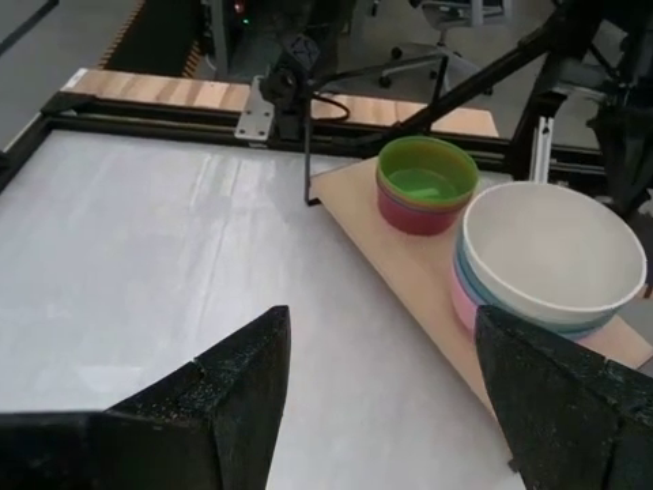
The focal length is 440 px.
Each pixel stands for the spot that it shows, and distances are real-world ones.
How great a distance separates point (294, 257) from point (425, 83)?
2489 mm

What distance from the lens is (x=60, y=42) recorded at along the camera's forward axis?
2.754 metres

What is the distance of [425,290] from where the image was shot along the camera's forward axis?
493 millimetres

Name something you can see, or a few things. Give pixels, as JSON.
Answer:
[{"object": "post", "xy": [308, 174]}]

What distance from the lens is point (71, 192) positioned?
0.616 metres

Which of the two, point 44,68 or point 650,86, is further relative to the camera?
point 44,68

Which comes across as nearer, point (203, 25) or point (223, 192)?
point (223, 192)

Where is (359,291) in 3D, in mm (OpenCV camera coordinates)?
(41, 58, 541)

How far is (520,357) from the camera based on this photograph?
83 mm

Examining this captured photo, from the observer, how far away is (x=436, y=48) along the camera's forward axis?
2.946 metres

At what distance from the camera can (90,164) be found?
2.173 feet

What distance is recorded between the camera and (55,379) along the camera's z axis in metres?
0.439

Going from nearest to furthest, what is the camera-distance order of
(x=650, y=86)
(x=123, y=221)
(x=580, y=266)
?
(x=650, y=86)
(x=580, y=266)
(x=123, y=221)

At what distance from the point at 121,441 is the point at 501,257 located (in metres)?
0.442

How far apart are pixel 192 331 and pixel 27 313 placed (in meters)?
0.178

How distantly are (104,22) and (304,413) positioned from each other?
3383mm

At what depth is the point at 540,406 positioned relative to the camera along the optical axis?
76 millimetres

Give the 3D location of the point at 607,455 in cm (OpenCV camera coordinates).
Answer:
(4.0, 3.0, 6.0)
